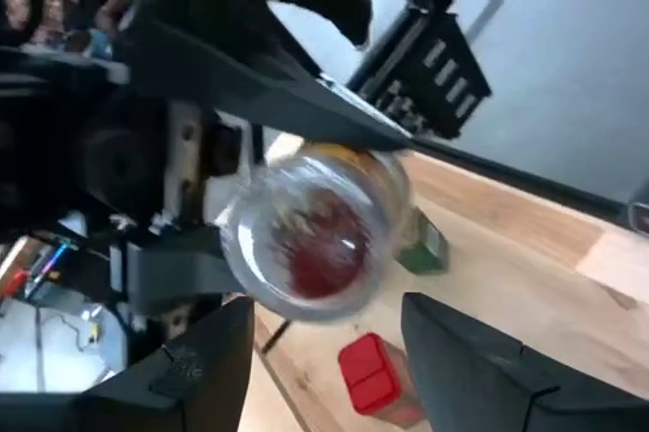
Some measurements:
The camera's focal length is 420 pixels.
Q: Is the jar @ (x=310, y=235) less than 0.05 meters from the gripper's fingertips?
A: yes
